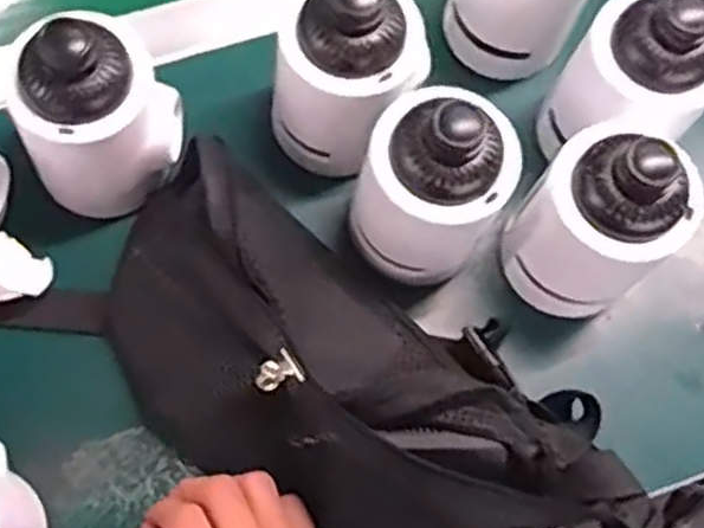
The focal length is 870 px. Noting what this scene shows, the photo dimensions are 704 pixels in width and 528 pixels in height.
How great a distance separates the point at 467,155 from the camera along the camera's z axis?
1.401 ft

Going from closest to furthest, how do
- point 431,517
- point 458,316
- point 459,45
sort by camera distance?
point 431,517
point 458,316
point 459,45

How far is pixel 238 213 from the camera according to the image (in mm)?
459

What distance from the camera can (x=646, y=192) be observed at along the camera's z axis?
1.398ft

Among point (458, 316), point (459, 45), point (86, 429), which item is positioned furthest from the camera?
point (459, 45)

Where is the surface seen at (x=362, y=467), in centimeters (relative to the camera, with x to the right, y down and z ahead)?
(0.5, 10.1, 42.8)

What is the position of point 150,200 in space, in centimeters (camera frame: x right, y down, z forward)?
(-11.9, -3.7, 51.2)

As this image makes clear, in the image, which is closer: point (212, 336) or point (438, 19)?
point (212, 336)

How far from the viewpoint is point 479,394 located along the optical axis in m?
0.427

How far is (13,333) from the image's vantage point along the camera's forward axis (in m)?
0.481

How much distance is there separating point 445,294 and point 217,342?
14.8 cm

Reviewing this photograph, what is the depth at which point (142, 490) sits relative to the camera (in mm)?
461

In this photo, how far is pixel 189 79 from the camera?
1.781 feet

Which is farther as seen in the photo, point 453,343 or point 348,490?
point 453,343

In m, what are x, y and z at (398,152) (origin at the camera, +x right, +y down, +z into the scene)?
(0.022, -0.055, 0.442)

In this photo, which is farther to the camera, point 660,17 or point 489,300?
point 489,300

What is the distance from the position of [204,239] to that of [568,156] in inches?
7.57

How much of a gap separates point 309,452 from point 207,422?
5.6cm

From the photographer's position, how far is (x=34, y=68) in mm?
422

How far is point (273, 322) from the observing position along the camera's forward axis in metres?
0.446

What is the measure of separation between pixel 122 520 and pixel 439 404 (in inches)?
7.25

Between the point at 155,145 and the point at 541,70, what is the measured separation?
0.260 meters

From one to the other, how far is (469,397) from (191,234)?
0.170 meters
